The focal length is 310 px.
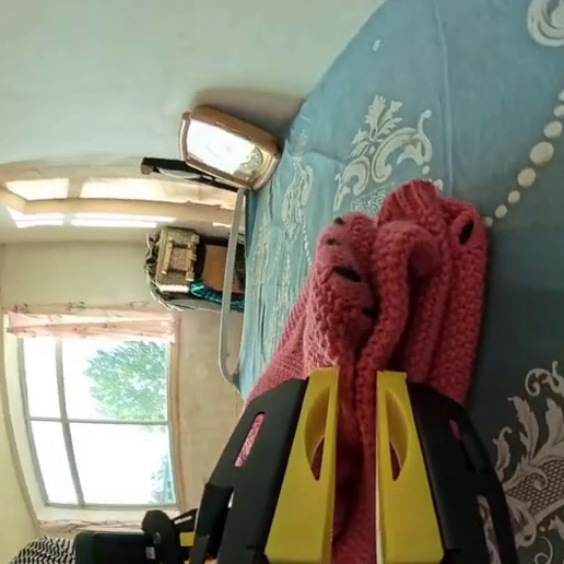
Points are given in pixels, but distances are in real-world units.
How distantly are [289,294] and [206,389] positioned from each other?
112.91 inches

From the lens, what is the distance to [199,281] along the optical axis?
2.56m

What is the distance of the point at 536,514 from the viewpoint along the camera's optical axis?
9.3cm

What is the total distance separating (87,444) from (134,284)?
1.97 metres

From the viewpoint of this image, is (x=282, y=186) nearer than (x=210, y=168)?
Yes

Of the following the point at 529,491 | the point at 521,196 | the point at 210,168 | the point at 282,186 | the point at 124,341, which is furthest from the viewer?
the point at 124,341

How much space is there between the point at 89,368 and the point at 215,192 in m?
2.50

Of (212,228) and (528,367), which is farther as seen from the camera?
(212,228)

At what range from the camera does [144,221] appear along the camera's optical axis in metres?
2.29

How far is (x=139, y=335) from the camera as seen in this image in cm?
299.2

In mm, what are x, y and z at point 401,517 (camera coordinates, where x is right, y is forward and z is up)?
(25, 50, -52)

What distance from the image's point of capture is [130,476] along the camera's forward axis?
10.119 feet

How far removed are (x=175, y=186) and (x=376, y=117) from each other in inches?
65.63

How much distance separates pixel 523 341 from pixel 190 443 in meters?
3.64

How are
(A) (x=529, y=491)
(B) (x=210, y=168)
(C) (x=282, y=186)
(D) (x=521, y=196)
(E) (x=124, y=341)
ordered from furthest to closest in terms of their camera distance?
(E) (x=124, y=341) > (B) (x=210, y=168) > (C) (x=282, y=186) > (D) (x=521, y=196) > (A) (x=529, y=491)

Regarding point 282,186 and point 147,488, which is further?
point 147,488

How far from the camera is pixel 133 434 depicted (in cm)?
314.3

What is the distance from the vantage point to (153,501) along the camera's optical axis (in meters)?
3.08

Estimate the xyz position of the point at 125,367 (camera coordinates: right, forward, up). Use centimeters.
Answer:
(-176.4, 314.5, -81.4)

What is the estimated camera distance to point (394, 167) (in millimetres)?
338

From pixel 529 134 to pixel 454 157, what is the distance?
8.0 centimetres

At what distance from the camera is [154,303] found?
304.5 centimetres

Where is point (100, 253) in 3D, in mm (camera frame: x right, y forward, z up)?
(-1842, 2963, 394)
